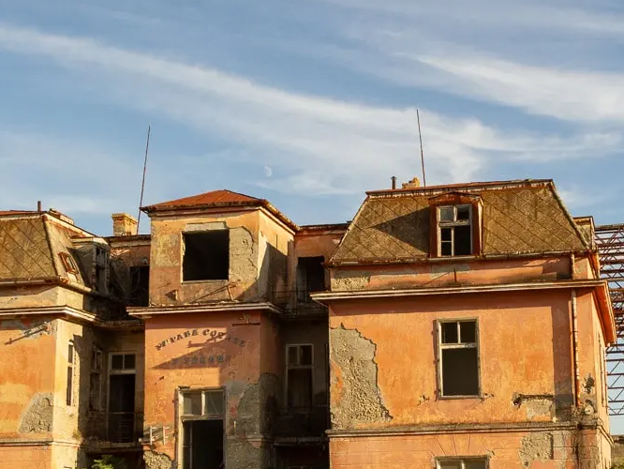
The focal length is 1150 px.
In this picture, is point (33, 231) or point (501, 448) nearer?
point (501, 448)

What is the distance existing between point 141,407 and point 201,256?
13.6ft

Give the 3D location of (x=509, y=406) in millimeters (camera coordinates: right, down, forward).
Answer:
(3960, 3453, 22818)

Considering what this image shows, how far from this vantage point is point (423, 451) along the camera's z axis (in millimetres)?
22900

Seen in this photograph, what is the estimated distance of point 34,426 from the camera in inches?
982

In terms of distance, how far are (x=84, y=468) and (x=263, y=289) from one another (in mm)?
5807

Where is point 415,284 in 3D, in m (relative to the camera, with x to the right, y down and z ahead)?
(2.17, 1.05, 23.91)

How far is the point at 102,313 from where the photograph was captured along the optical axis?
27309 mm

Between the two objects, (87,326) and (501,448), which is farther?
(87,326)

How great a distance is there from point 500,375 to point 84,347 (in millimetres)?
9742

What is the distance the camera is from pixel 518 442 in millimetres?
22557

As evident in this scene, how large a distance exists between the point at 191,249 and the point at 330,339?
19.1 ft

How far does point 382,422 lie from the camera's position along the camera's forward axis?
76.4 feet

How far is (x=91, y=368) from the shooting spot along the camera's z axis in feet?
87.9

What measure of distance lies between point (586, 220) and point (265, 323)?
8261mm

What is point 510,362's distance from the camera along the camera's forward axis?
23.1 m

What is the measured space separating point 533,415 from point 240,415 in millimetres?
6242

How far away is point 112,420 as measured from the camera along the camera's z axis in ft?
89.3

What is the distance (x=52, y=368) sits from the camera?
25.2 meters

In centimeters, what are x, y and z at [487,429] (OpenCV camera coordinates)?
(351, 388, 2269)
